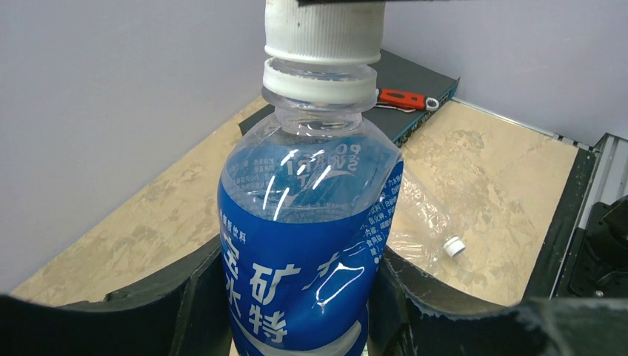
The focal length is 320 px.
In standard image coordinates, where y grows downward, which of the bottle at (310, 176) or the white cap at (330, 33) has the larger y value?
the bottle

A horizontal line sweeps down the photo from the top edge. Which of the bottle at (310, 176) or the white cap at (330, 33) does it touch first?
the white cap

